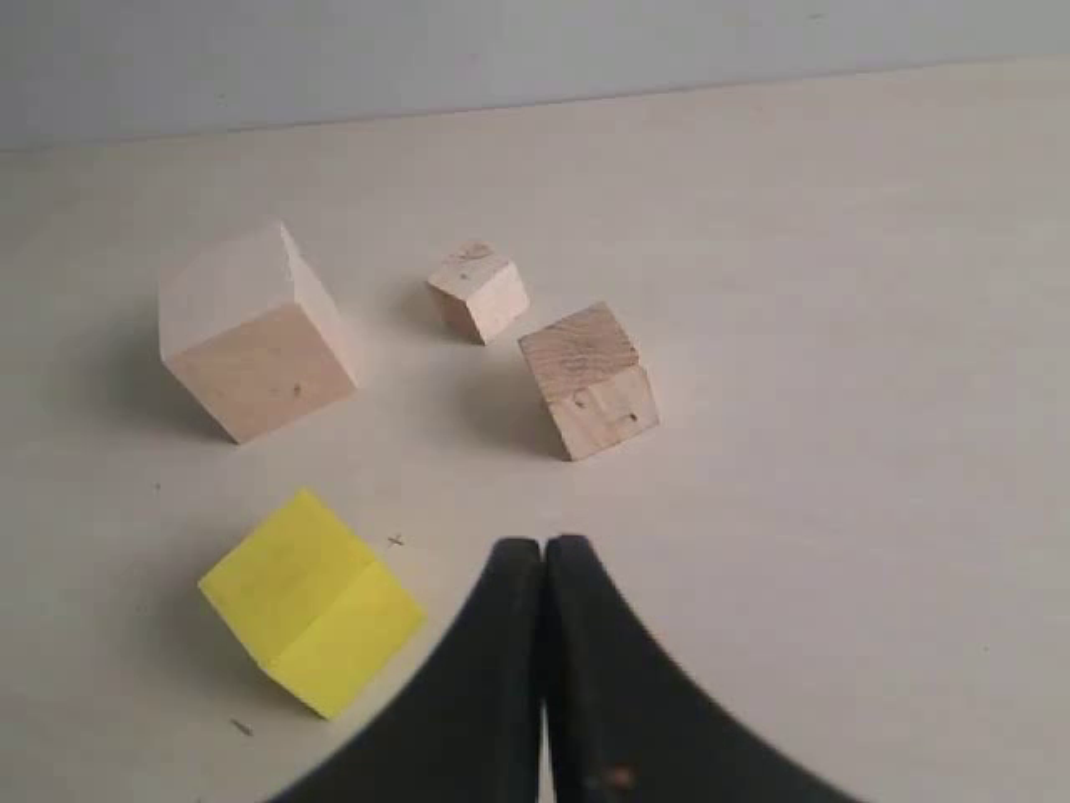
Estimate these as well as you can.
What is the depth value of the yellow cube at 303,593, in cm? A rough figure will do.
34 centimetres.
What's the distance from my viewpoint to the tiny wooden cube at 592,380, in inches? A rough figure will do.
It's about 15 inches away.
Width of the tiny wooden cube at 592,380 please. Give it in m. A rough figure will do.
About 0.05 metres, judging by the image.
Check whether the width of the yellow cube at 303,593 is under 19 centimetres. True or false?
True.
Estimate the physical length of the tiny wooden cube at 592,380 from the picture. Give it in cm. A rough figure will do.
That's around 7 centimetres.
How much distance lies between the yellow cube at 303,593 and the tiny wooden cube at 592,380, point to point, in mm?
About 156 millimetres apart.
